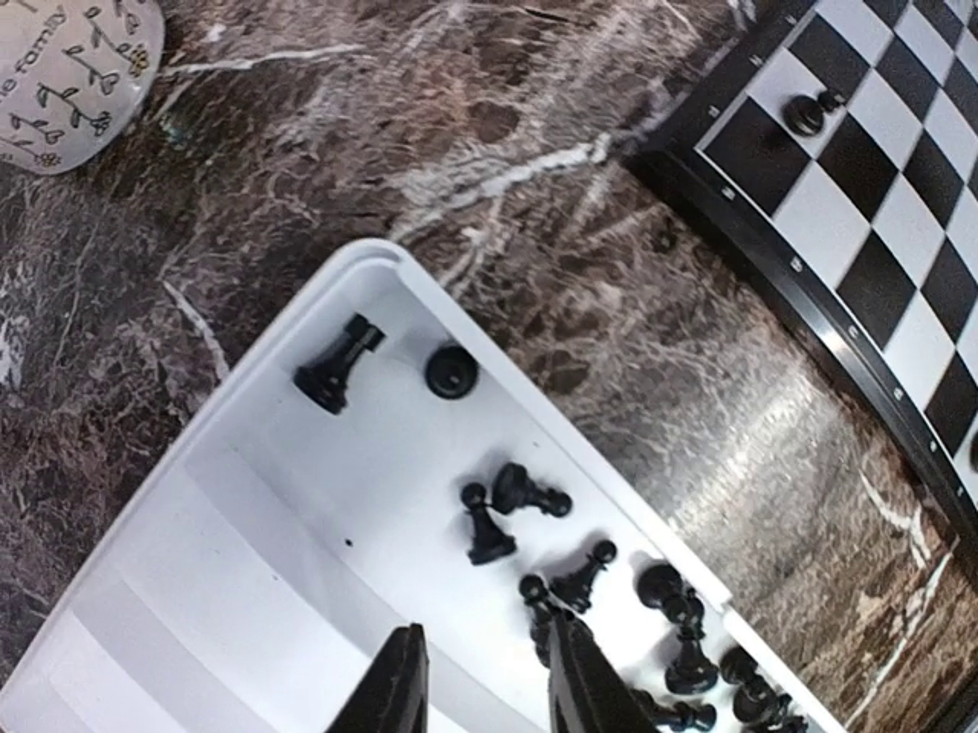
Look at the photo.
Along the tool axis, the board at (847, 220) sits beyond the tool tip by 89 millimetres.
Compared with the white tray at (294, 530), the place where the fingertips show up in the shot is lower.
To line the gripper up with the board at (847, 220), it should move 123 millimetres right and 75 millimetres up.
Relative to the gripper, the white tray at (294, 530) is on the left.
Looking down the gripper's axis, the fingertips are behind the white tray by 61 millimetres.
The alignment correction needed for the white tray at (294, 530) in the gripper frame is 62 millimetres left and 26 millimetres down.
